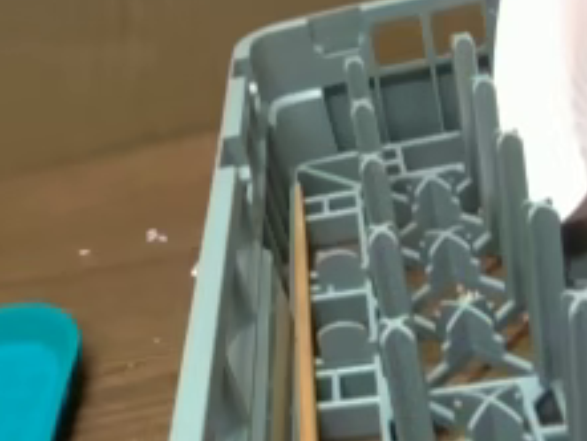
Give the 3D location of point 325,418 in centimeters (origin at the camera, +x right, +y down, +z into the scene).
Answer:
(1.2, 7.8, 34.2)

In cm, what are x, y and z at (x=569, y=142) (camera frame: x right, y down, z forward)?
(11.5, -3.3, 37.6)

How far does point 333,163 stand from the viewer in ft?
1.65

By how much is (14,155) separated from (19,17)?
113 mm

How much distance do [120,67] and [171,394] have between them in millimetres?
303

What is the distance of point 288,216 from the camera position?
0.47m

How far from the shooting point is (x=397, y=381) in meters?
0.26

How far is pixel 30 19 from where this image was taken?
0.60 m

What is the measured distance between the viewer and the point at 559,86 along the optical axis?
15.78 inches

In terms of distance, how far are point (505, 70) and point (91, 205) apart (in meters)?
0.29

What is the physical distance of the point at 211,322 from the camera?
0.27 meters

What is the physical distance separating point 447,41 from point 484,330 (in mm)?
198

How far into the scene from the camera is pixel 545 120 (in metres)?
0.40

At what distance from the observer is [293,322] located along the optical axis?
38.7cm

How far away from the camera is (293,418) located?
342mm

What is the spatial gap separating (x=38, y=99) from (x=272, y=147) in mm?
246

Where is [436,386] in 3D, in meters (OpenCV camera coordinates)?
(0.055, 0.065, 0.348)
